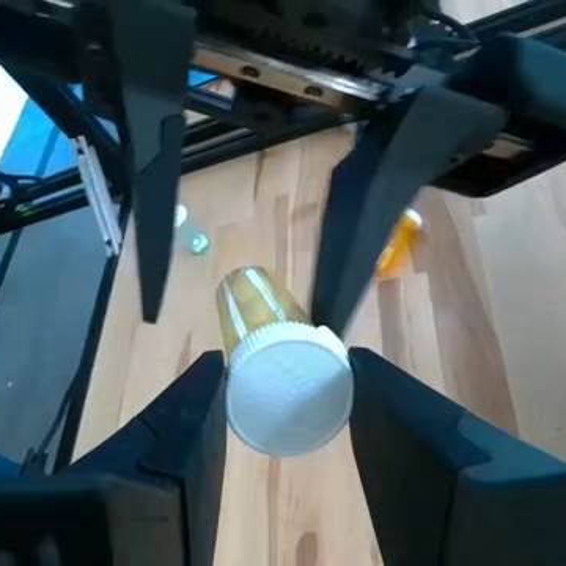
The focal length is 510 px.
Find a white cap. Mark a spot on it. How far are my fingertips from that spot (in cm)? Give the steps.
Where the fingertips would meet: at (290, 370), depth ~ 10.9 cm
White cap: at (288, 367), depth ~ 9.9 cm
Ahead = object depth - fingertip depth = 9.9 - 10.9 = -1.0 cm
Right of the fingertips ~ -0.1 cm
Down from the fingertips ~ -0.2 cm
Distance = sqrt(ahead**2 + right**2 + down**2) = sqrt((-1.0)**2 + (-0.1)**2 + (-0.2)**2) = 1.0 cm
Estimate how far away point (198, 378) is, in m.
0.090
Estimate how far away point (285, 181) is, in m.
0.579
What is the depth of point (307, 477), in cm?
39.6
